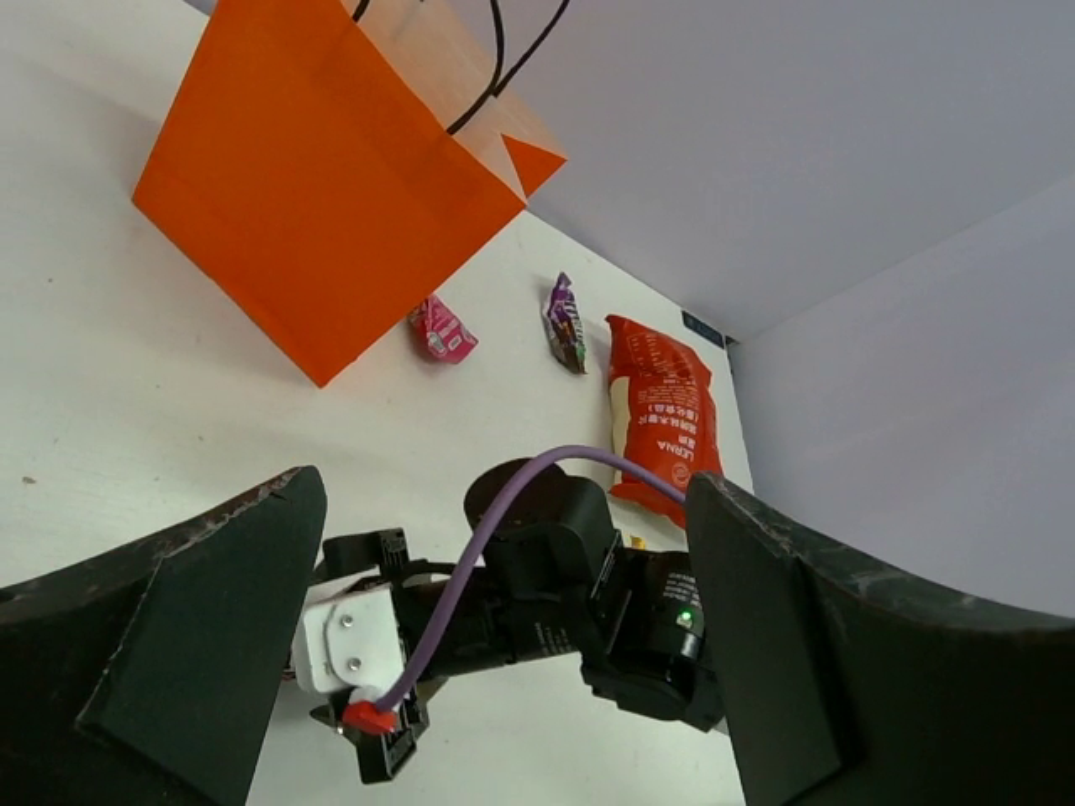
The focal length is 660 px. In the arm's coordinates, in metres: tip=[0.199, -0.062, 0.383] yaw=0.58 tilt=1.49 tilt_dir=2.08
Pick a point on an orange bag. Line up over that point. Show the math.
Orange bag: at (308, 175)
Where the gripper would land: (101, 694)
Error right in the picture: about -0.013 m (measured in the arm's xy plane; from this camera angle, the point appears right of the landing spot)
Error up in the picture: about 0.293 m
Picture right, in the arm's axes = (cos(yaw), sin(yaw)) = (cos(0.58), sin(0.58)) = (0.836, 0.548)
Picture up, in the arm's axes = (-sin(yaw), cos(yaw)) = (-0.548, 0.836)
Move = error right * picture right + error up * picture up = -0.013 * (0.836, 0.548) + 0.293 * (-0.548, 0.836) = (-0.171, 0.238) m
Target = tip + move = (0.199, -0.062) + (-0.171, 0.238) = (0.028, 0.176) m
Distance to move = sqrt((-0.171)^2 + 0.238^2) = 0.293 m
Already lined up (within 0.02 m)? 0.293 >= 0.02, so no
